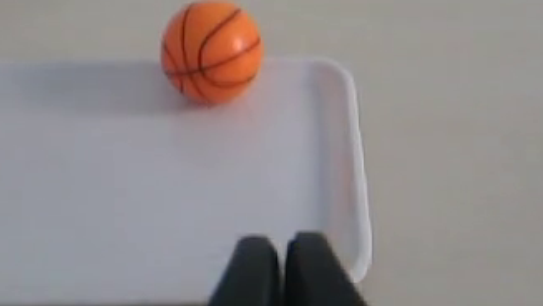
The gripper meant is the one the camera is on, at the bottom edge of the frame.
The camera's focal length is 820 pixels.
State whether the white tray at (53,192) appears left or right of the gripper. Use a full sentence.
For alignment with the white tray, the direction of travel is left.
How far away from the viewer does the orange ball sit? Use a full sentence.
The camera sees the orange ball at a depth of 17.9 inches.
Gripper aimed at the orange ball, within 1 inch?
no
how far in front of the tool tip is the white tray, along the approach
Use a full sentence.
Looking down the gripper's axis, the fingertips are behind the white tray by 11.1 inches.
